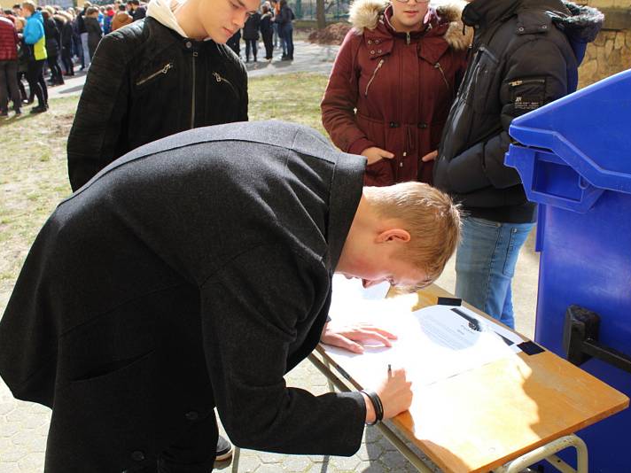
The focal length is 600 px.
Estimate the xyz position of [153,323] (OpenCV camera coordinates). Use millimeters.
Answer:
(-328, 177, 1225)

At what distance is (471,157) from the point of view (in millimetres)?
2027

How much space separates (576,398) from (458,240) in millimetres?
451

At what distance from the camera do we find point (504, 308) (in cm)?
242

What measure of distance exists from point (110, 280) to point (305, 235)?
15.7 inches

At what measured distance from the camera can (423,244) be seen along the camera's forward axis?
1.26 m

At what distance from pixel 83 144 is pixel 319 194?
1.19 metres

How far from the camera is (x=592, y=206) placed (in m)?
1.46

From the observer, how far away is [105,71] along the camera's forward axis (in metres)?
1.95

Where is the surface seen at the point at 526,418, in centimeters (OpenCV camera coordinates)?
(46, 40, 130)

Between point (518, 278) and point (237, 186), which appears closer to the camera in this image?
point (237, 186)

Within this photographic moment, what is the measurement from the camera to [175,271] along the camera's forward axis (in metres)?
1.16

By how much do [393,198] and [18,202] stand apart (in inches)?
215

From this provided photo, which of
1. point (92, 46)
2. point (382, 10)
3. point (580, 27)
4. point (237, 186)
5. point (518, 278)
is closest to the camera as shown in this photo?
point (237, 186)

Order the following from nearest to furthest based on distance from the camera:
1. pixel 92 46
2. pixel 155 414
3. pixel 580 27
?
pixel 155 414 < pixel 580 27 < pixel 92 46

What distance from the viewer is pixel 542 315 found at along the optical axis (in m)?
1.74

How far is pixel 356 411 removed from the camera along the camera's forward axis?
1.22 m

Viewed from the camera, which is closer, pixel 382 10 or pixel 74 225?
pixel 74 225

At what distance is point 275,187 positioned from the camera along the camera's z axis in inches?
41.9

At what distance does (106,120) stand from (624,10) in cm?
555

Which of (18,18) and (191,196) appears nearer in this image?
(191,196)

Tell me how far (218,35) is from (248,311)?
1297mm

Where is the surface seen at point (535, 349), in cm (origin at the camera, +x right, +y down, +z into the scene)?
(57, 29, 155)
